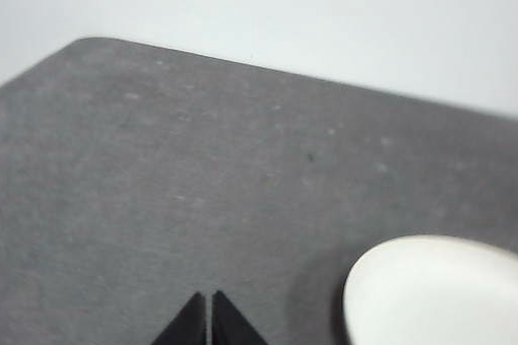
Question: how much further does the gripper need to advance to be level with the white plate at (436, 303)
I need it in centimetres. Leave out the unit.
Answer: 16.4

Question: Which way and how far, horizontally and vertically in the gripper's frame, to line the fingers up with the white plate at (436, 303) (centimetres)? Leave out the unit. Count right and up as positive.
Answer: (15.2, -10.8)

